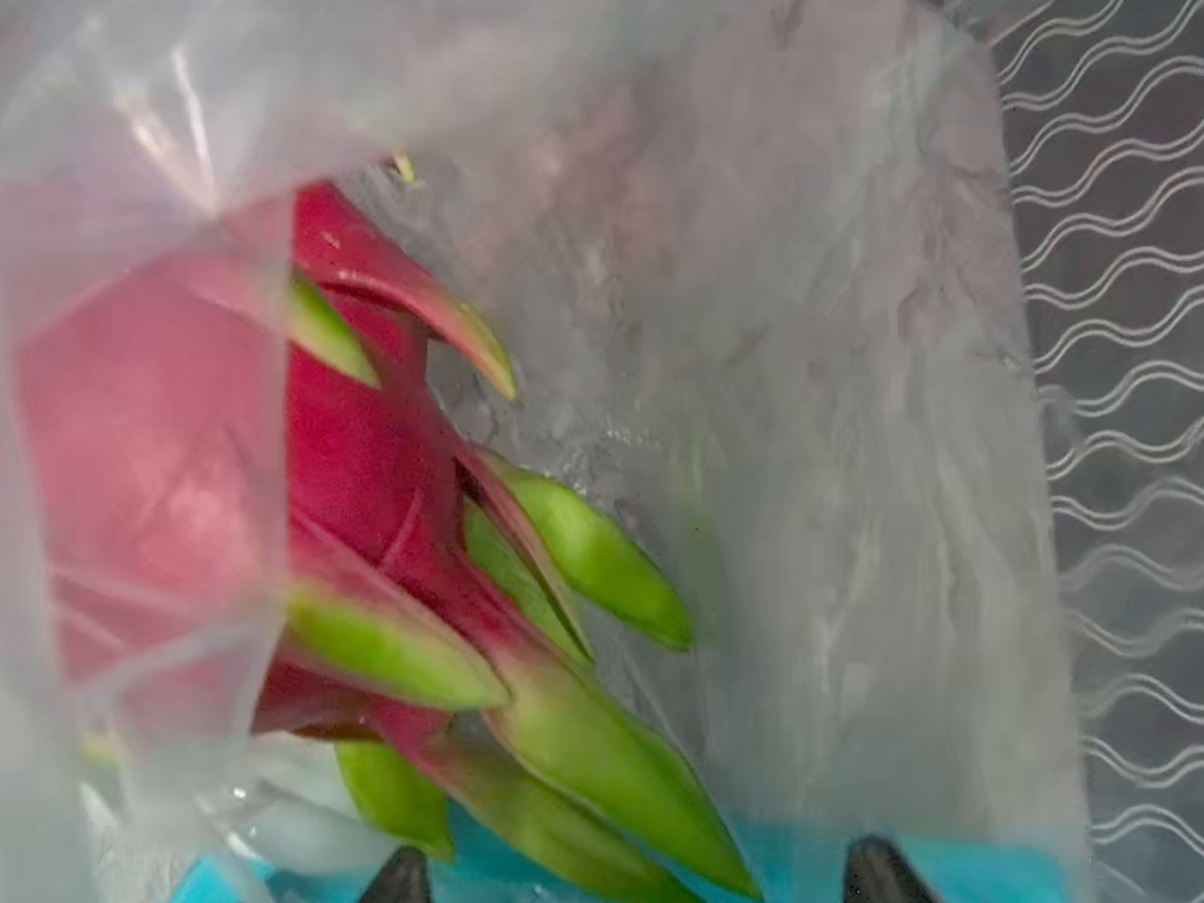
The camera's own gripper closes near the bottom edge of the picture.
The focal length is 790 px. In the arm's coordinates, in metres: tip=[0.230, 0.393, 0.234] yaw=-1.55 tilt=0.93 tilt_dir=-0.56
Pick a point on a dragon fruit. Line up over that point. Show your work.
Dragon fruit: at (432, 666)
Going straight down, the gripper lands at: (260, 752)
Offset right in the image ≈ -0.008 m (measured parallel to the ground, though from here the point appears right of the landing spot)
Offset up in the image ≈ 0.025 m
Image right, in the arm's axes = (cos(yaw), sin(yaw)) = (cos(-1.55), sin(-1.55)) = (0.021, -1.000)
Image up, in the arm's axes = (-sin(yaw), cos(yaw)) = (1.000, 0.021)
Move = offset right × image right + offset up × image up = -0.008 × (0.021, -1.000) + 0.025 × (1.000, 0.021) = (0.025, 0.009) m
Goal = tip + move = (0.230, 0.393) + (0.025, 0.009) = (0.255, 0.402) m
Length of the move = √(0.025² + 0.009²) = 0.027 m
Lined up before the move (within 0.02 m)? 0.027 ≥ 0.02, so no
